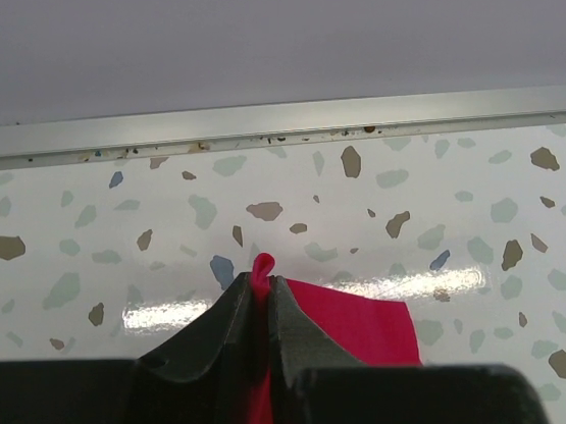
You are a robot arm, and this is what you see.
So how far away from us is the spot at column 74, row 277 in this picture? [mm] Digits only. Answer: 224
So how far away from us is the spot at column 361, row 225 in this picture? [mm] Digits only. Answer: 240
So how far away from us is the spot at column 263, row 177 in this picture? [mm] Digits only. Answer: 242
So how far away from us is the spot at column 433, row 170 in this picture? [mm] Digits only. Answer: 250
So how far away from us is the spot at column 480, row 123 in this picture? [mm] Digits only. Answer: 259
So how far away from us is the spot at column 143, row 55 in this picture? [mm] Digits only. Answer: 239
